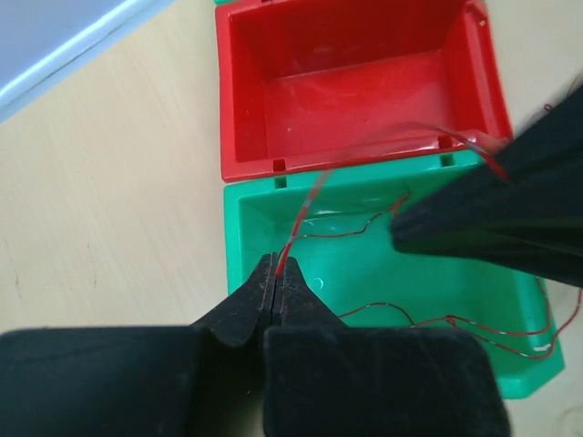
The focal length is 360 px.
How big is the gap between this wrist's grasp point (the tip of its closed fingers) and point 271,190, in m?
0.059

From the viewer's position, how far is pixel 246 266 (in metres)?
0.201

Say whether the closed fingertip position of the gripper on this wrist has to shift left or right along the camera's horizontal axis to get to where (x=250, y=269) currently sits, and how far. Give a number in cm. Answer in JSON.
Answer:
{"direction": "left", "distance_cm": 1.9}

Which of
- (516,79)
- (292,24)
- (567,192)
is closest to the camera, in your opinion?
(567,192)

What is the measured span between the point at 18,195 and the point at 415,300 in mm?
362

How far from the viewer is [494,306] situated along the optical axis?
21.8cm

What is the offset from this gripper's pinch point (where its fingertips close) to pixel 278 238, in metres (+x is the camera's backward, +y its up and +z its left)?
(-0.112, 0.006, 0.006)

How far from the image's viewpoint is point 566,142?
0.078m

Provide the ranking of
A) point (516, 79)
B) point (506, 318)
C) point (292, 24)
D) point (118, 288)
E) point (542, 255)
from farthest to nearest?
point (118, 288) → point (516, 79) → point (292, 24) → point (506, 318) → point (542, 255)

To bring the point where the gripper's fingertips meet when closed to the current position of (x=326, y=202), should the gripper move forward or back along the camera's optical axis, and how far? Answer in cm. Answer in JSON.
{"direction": "forward", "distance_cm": 7.6}

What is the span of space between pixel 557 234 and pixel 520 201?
0.069 feet

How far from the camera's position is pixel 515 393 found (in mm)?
159

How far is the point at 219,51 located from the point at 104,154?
0.545 feet

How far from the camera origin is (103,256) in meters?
0.302

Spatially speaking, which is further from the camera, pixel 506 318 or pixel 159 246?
pixel 159 246

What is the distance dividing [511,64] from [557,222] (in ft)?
0.785

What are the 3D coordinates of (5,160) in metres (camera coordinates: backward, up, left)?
(-0.342, 0.061, 0.280)

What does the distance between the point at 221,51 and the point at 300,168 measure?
0.094 m

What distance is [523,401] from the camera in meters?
0.225

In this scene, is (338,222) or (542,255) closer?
(542,255)

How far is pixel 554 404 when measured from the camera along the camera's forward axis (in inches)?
8.73

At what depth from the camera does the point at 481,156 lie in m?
0.179

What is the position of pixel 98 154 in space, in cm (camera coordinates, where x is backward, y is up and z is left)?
(-32.1, 6.3, 17.7)

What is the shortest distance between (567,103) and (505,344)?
0.547 ft

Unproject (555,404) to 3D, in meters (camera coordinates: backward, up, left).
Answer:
(-0.222, -0.114, -0.164)

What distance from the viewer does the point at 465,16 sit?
0.229 m

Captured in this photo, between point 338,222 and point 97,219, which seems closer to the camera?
point 338,222
